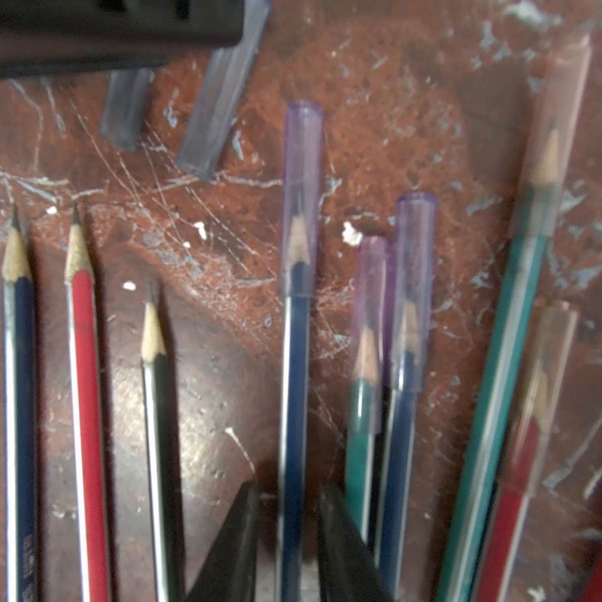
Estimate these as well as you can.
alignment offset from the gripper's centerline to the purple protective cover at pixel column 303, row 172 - right by 0.4 centimeters and up by 7.7 centimeters
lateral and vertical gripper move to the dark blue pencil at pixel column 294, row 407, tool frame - right by 0.2 centimeters and up by 2.3 centimeters
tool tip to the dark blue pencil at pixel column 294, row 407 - 2.4 centimeters
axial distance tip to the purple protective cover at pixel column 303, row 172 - 3.2 centimeters
